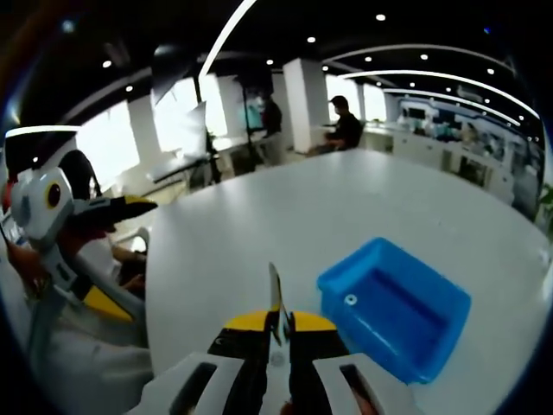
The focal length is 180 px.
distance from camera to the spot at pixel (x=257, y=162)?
~224.8 centimeters.
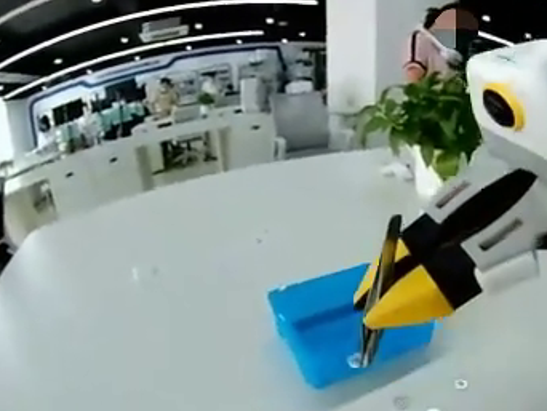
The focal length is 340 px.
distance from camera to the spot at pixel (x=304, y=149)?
~254.4 centimeters.
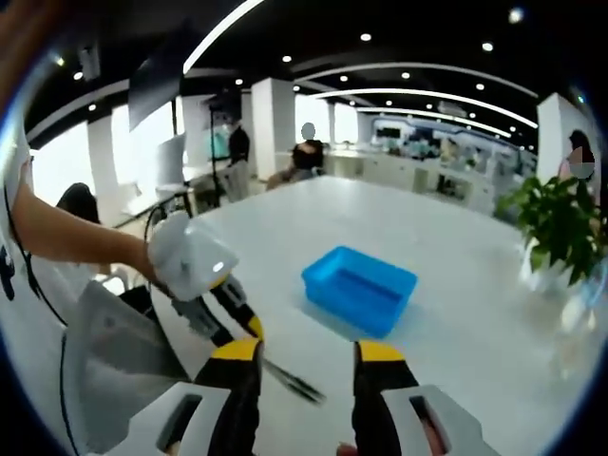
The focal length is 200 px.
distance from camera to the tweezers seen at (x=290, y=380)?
~21.5 centimeters.
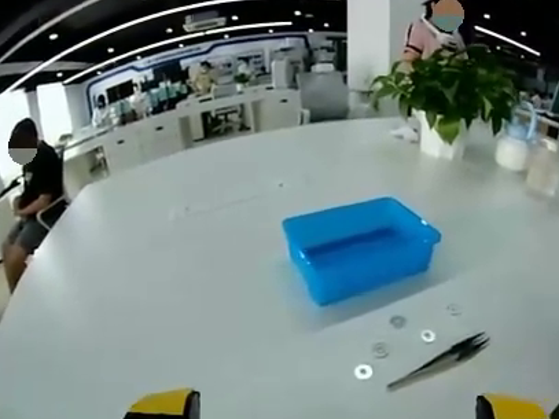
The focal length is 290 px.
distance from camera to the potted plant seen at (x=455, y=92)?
~52.6 centimeters.
